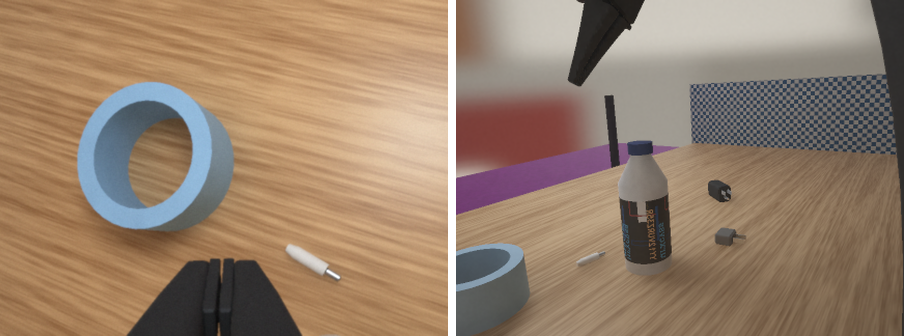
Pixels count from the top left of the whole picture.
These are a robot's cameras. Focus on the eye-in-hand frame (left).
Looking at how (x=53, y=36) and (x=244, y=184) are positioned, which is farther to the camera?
(x=53, y=36)

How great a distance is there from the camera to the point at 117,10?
419 mm

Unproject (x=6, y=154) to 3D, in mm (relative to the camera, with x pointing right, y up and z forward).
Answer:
(-191, 12, 433)

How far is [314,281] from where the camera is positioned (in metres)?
0.329

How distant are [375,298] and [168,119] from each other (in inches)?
8.02

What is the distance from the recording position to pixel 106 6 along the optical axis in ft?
1.389

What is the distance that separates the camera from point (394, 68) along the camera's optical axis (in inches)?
13.15

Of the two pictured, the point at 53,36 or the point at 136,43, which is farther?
the point at 53,36

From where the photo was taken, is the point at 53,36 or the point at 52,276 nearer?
the point at 52,276

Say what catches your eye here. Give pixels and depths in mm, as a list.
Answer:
- plug [311, 262]: 323 mm

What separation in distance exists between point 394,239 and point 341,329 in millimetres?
70

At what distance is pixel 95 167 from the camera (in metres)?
0.347

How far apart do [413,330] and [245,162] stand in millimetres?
161

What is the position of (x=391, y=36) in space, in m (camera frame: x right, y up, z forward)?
(0.120, 0.094, 0.338)

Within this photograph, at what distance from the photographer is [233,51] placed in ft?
1.236

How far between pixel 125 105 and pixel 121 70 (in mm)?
75

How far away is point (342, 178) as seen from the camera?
0.334 meters

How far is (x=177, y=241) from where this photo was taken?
0.367 meters
